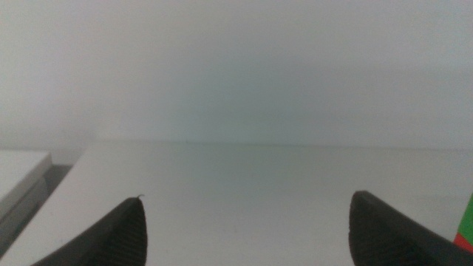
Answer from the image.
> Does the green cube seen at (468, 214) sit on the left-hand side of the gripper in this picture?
No
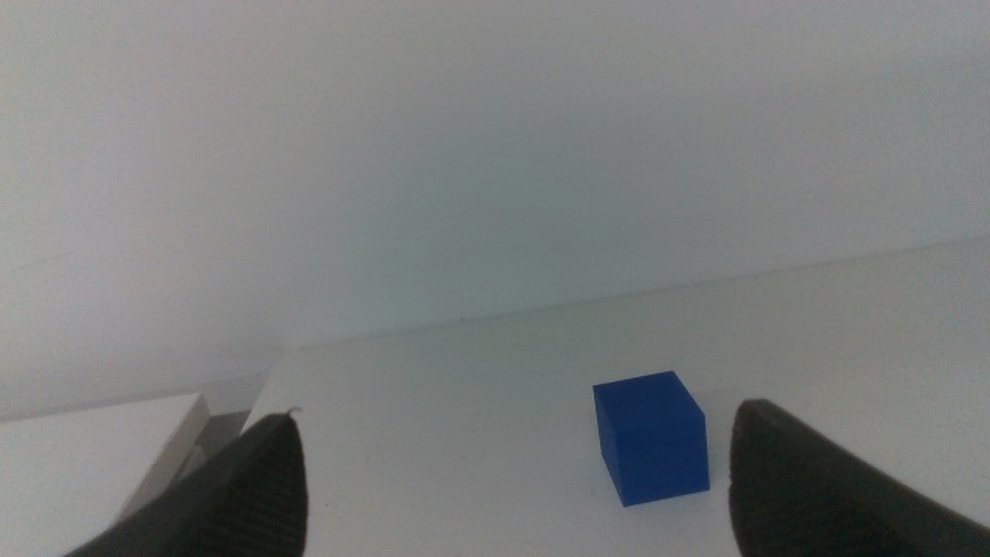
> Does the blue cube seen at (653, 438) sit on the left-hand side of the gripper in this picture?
No
